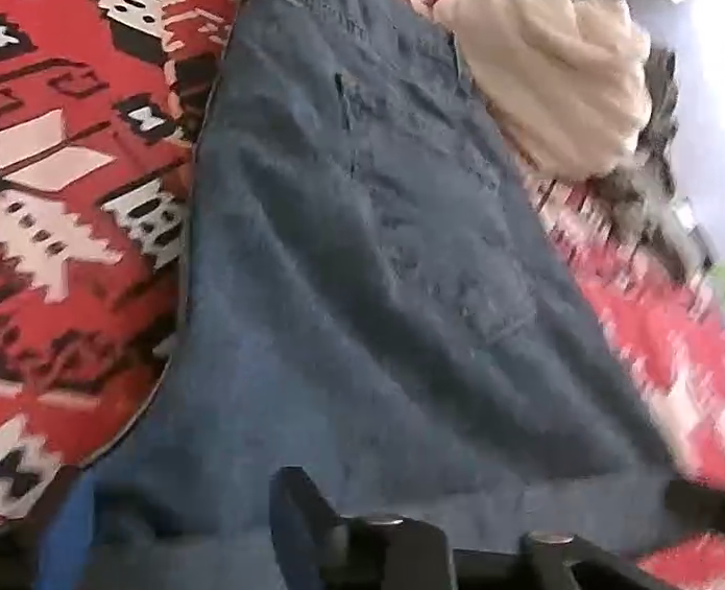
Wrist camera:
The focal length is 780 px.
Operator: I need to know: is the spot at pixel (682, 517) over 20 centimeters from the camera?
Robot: Yes.
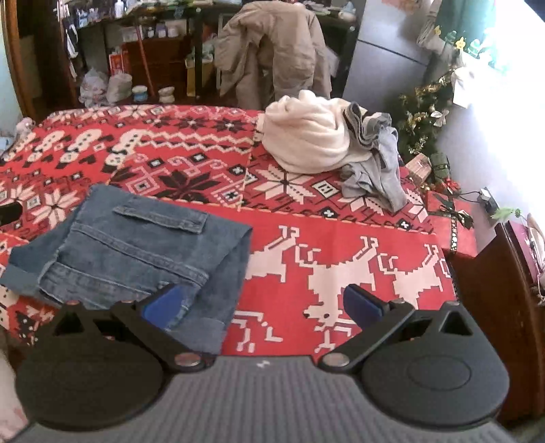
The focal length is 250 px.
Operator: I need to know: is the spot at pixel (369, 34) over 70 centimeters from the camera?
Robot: Yes.
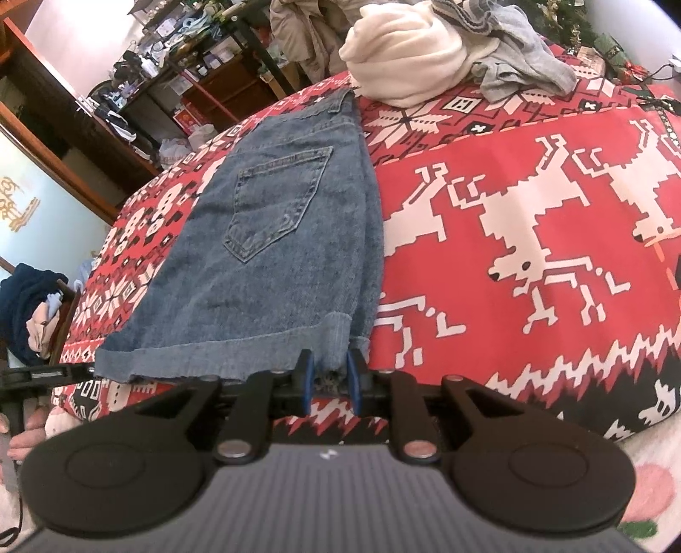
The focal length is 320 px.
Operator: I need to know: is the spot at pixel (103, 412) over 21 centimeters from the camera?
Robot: Yes.
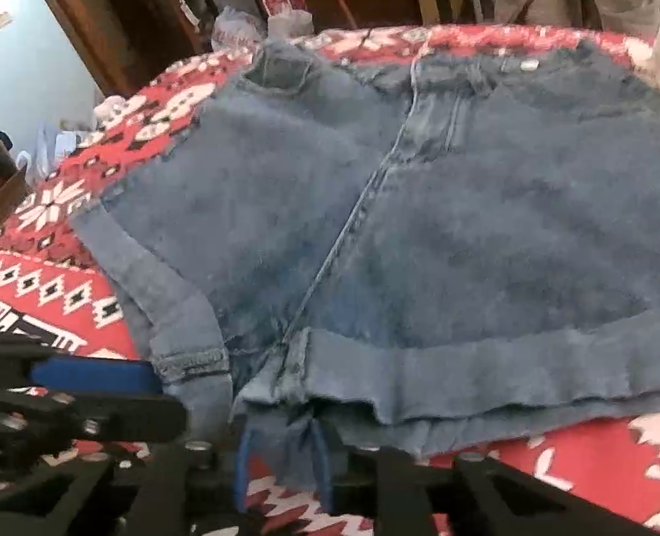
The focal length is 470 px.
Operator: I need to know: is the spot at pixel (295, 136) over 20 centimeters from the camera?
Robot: Yes.
